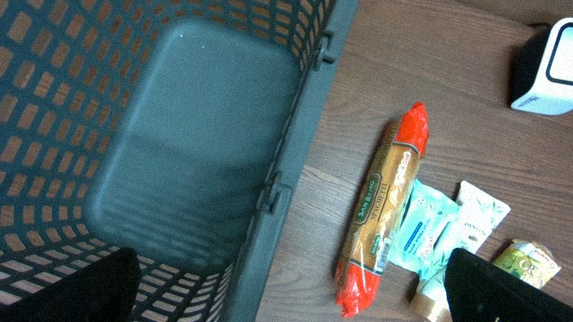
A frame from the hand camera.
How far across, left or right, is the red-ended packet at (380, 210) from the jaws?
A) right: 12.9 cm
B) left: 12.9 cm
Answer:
A
